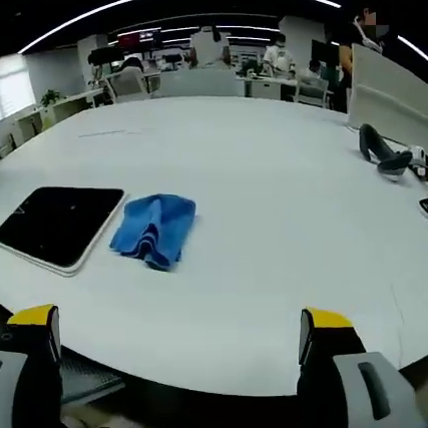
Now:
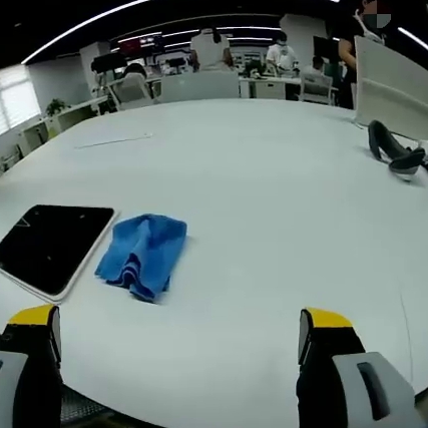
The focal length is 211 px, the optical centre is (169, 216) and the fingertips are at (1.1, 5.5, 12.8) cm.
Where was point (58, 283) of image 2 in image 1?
[70, 256]
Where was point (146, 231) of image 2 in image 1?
[158, 208]
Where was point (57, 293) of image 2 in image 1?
[70, 265]
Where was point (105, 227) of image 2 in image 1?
[116, 206]
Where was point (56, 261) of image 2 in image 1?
[67, 236]
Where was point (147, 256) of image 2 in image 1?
[161, 229]
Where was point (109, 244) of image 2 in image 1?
[122, 220]
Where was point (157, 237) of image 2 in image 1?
[169, 214]
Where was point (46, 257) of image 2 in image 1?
[56, 233]
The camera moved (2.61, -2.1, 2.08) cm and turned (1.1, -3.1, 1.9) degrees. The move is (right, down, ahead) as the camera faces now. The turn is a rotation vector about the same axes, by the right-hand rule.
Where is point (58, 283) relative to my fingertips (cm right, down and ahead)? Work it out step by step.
In image 1: (70, 256)
Lens distortion: too large to triangulate
Depth: about 21.0 cm
Right of the camera: about -12.8 cm
Down from the camera: about 7.7 cm
Offset = (right, down, depth) - fingertips = (-12.8, 7.7, 21.0) - (1.1, 5.5, 12.8) = (-13.9, 2.2, 8.2) cm
Would the fingertips close on that exact spot? no
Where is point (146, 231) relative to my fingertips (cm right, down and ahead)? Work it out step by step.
In image 1: (158, 208)
Lens distortion: small
With the camera's turn undone = (158, 208) rotated by (-1.1, 3.1, -1.9) degrees = (169, 212)
Parallax in x = 169 - 146 = 23 px
Pixels from centre = 169 - 169 = 0 px
Depth = (focal length * move right - pixels from centre * move ahead) / parallax = (211 * 2.61 - 0 * 2.08) / 23 = (550.71 - 0) / 23 = 550.71 / 23 = 23.9 cm
Right of the camera = (x - centre x) * depth / focal length = (146 - 169) * 23.9 / 211 = -2.6 cm
Down from the camera = (y - centre y) * depth / focal length = (231 - 216) * 23.9 / 211 = 1.7 cm
Offset = (right, down, depth) - fingertips = (-2.6, 1.7, 23.9) - (1.1, 5.5, 12.8) = (-3.7, -3.8, 11.1) cm
Would the fingertips close on that exact spot? no
